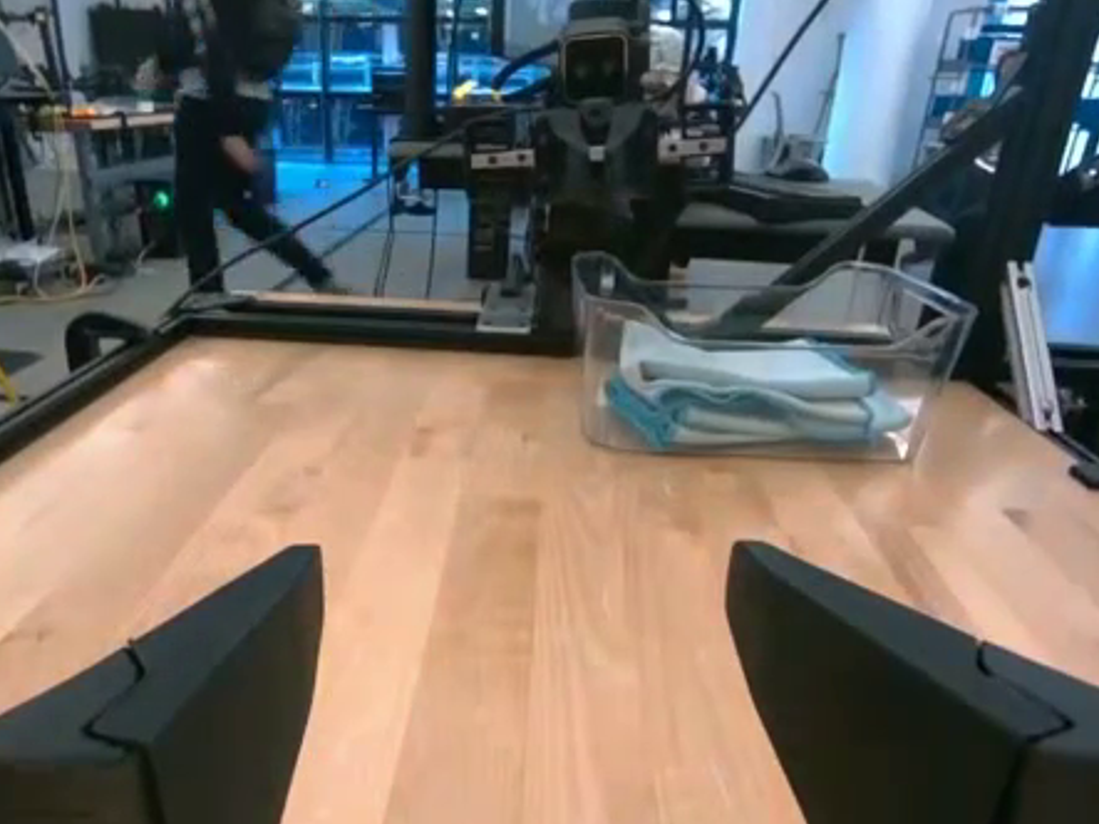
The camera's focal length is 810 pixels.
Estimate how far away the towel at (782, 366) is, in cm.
57.3
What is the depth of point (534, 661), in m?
0.351
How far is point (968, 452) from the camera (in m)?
0.558
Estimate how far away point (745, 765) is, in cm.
29.7
